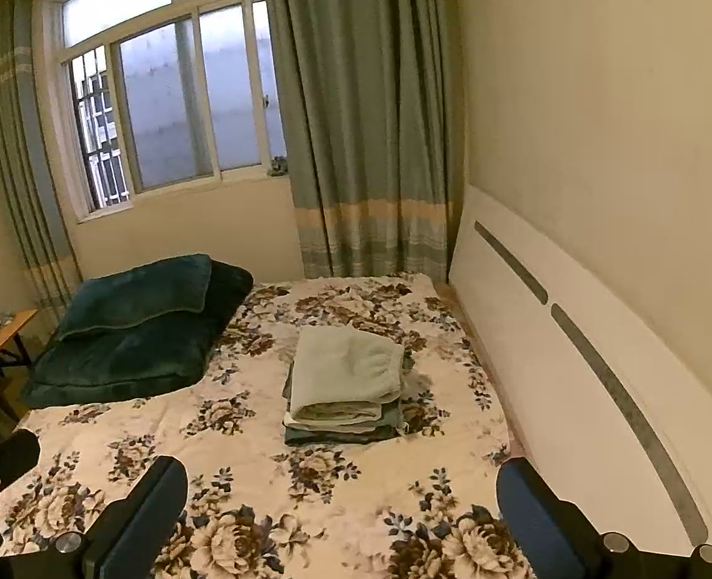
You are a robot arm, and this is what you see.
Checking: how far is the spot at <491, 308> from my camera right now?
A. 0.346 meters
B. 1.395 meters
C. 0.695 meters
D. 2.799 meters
B
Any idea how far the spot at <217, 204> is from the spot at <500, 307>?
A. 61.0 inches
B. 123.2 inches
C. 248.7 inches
A
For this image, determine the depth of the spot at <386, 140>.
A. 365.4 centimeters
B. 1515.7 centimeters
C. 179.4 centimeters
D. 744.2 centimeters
C
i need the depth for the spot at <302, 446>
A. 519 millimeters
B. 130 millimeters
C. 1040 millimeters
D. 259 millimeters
C
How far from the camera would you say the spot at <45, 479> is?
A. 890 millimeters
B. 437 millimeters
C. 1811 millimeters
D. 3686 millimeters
A
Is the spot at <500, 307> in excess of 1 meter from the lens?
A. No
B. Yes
B
